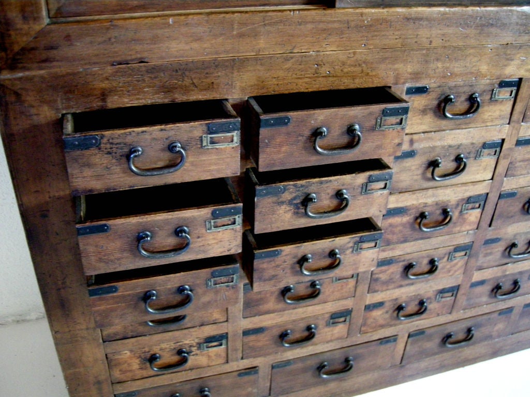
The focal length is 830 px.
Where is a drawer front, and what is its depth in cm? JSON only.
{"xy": [327, 127], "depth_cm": 126.1}
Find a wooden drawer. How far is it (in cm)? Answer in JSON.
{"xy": [150, 145], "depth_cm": 117.7}
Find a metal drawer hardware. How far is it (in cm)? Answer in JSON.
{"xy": [159, 170], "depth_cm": 118.8}
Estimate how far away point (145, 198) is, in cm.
137.4
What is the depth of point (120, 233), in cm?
121.6
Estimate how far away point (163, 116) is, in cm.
134.7
